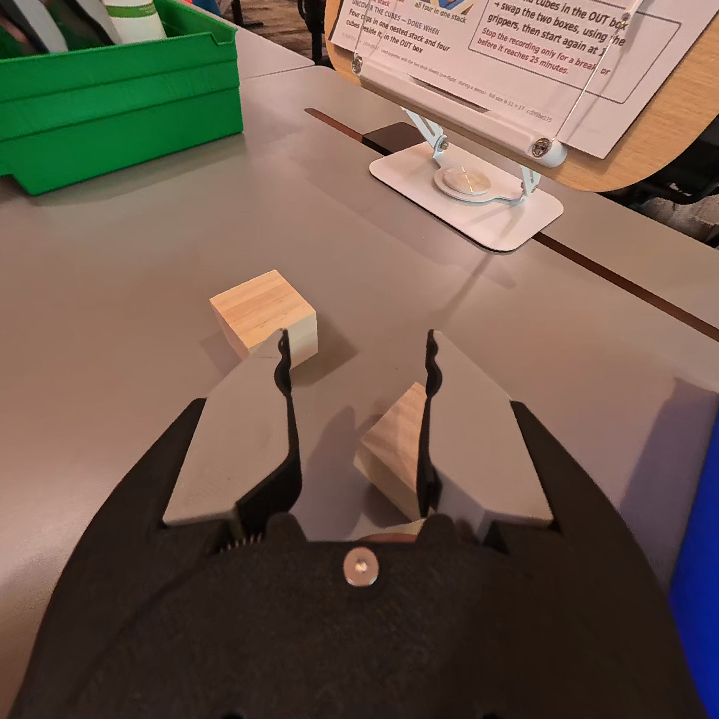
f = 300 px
measured depth of the blue bin at (696, 545): 18.1 centimetres
measured depth of the white stand at (467, 194): 37.8 centimetres
measured depth of the spot at pixel (127, 29): 36.1 centimetres
measured depth of the green bin at (117, 109): 31.4 centimetres
measured depth of the spot at pixel (90, 229): 29.7 centimetres
